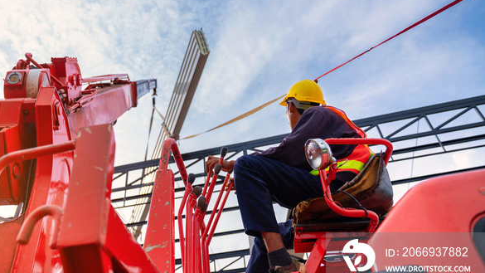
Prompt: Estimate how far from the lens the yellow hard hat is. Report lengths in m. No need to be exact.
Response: 2.8 m

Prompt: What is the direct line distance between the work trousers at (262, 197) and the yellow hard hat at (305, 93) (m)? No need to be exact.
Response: 1.1 m

